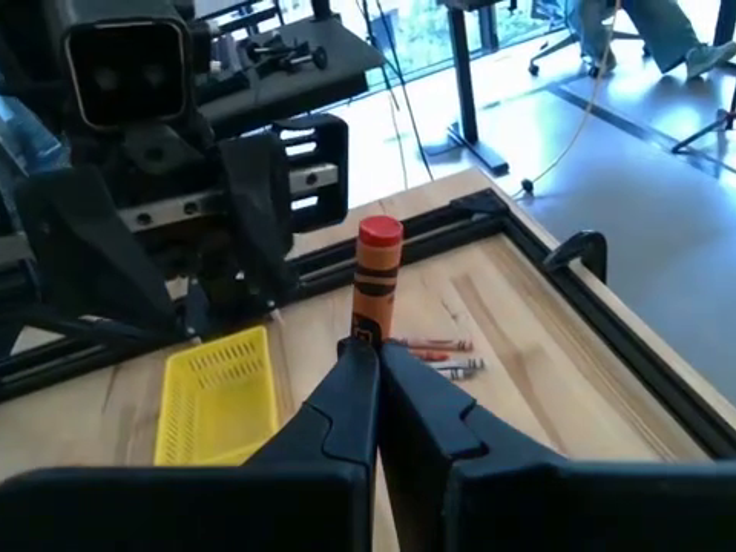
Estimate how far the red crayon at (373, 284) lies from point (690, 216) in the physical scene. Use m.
~2.2 meters
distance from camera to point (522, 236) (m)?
~0.6 meters
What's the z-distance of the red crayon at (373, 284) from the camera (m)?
~0.1 meters
